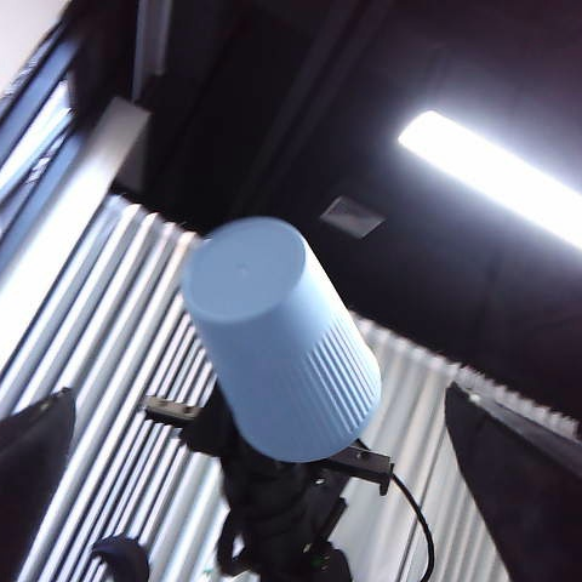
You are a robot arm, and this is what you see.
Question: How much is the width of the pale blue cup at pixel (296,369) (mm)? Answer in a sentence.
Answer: Width-wise, the pale blue cup at pixel (296,369) comes in at 70mm.

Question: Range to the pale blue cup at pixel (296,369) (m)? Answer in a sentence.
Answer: The range from the camera to the pale blue cup at pixel (296,369) is 0.245m.

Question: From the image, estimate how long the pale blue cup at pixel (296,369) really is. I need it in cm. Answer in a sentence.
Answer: The length of the pale blue cup at pixel (296,369) is about 12.1cm.

